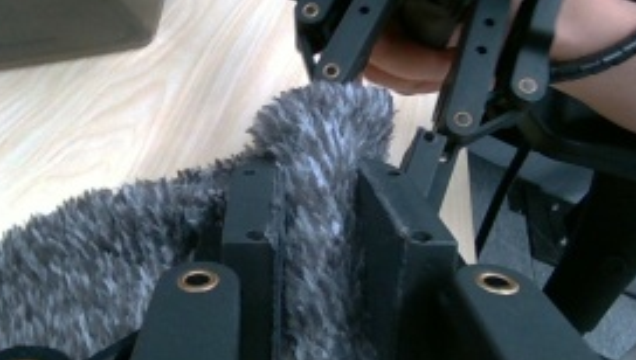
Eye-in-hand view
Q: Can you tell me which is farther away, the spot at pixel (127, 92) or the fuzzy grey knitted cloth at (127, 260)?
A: The spot at pixel (127, 92)
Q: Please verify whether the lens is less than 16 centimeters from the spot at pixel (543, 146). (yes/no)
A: No
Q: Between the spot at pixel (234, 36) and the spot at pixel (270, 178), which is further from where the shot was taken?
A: The spot at pixel (234, 36)
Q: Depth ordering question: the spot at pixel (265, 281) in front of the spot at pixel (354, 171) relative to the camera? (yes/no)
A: Yes
